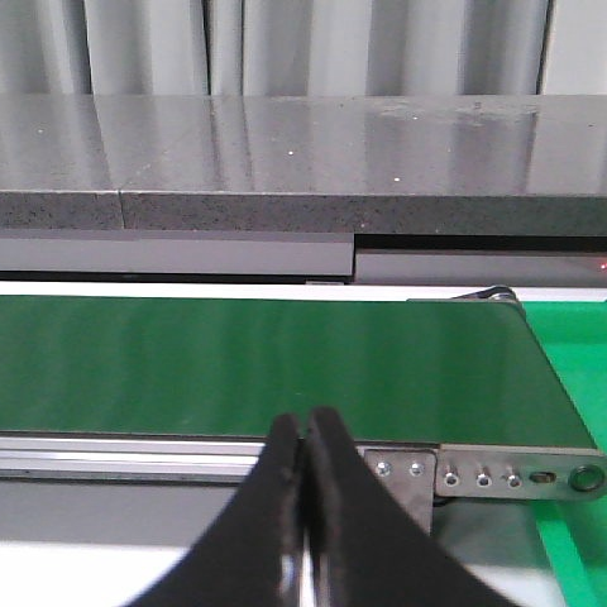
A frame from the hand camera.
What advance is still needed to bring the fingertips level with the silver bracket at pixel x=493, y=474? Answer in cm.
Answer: 14.6 centimetres in the pointing direction.
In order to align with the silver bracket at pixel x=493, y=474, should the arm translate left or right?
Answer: Pretty sure it's right.
